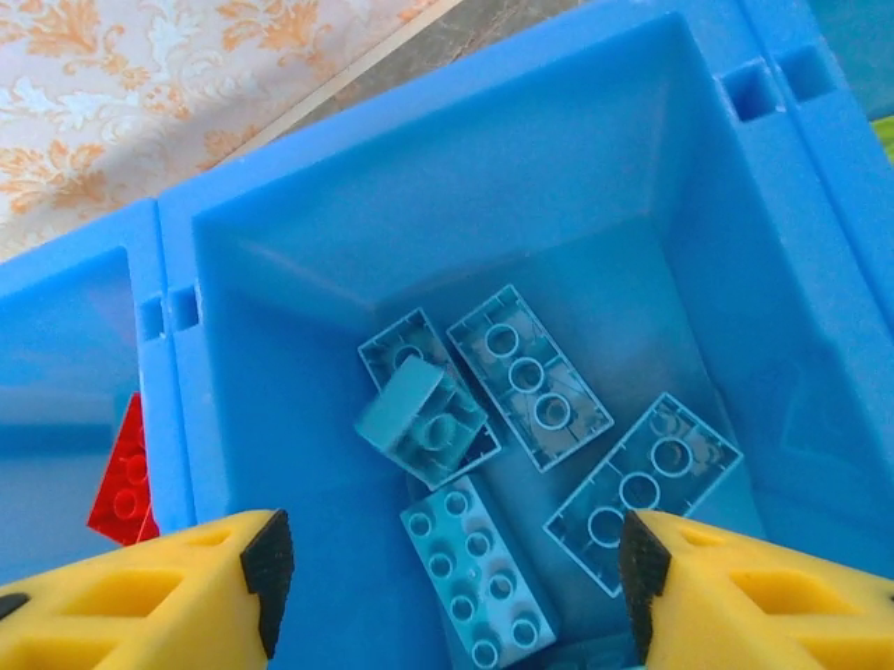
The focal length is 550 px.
Question: If someone blew on the red lego at pixel <122, 508> from the side facing the middle of the photo, which way would it drift in the image, left or right?
Answer: Left.

Question: The red lego at pixel <122, 508> would end up on which side, right or left, if the picture were turned through 360°?
Answer: Left.

Question: After swapping the blue brick at pixel <495, 603> with the blue lego at pixel <668, 461>, is the blue brick at pixel <495, 603> on the right or left side of the blue lego at pixel <668, 461>, as seen by the camera?
Answer: Right.

